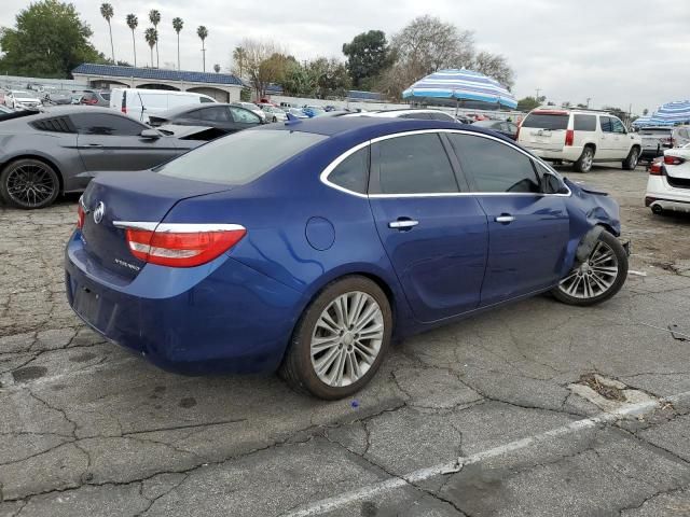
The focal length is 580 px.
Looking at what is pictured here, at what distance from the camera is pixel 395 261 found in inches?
130

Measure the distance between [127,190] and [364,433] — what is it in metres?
1.75

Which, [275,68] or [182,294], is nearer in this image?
[182,294]

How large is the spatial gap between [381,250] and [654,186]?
7.63 m

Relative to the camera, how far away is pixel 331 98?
76938 millimetres

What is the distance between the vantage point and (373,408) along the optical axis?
325 cm

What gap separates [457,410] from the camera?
3.25 m

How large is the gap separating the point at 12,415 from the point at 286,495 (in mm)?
1579

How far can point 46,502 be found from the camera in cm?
237

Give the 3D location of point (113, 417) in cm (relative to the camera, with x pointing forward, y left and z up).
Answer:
(304, 121, -83)

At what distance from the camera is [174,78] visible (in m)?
64.3

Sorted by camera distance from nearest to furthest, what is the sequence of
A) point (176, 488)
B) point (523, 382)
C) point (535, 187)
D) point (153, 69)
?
point (176, 488)
point (523, 382)
point (535, 187)
point (153, 69)

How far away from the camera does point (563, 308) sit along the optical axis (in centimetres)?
506

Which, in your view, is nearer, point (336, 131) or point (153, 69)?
point (336, 131)

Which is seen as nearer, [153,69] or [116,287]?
[116,287]

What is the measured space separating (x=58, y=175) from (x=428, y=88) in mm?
15468

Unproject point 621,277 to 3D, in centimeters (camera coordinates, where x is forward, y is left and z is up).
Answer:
(497, -237, -16)

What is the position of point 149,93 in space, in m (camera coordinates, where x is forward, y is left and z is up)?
(17.64, 5.94, 5.02)

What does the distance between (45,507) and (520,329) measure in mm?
3412

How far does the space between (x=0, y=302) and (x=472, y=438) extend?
12.5 feet

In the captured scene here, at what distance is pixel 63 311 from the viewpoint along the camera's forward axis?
176 inches

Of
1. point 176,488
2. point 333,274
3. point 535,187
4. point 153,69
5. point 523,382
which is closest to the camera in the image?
point 176,488

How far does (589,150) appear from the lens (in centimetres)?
1689
